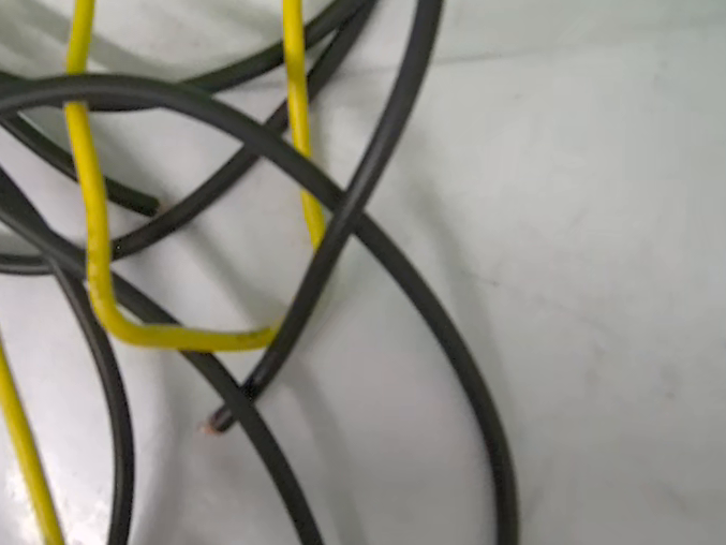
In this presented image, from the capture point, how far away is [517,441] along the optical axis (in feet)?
0.354

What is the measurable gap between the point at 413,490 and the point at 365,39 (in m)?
0.062

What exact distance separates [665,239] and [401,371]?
1.57 inches

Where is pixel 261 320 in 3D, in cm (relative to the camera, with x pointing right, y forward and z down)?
(-1.6, 10.9, 0.7)

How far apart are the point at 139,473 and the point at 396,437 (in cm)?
4.0

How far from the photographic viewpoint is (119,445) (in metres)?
0.106

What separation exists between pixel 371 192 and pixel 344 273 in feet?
0.050

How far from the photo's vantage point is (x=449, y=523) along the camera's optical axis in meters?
0.109

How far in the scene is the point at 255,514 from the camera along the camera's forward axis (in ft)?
0.360

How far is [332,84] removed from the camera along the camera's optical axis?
10.7 cm

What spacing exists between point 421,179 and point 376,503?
0.148 ft

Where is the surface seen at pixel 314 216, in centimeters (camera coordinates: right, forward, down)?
(-0.8, 10.7, -0.8)

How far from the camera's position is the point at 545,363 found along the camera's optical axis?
10.7 centimetres

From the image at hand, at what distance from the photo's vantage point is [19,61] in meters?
0.109

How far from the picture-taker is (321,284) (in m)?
0.099

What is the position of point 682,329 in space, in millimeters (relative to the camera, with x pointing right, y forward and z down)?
(42, 107, 7)

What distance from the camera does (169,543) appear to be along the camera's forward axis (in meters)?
0.110

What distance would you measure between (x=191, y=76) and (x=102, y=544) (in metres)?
0.071
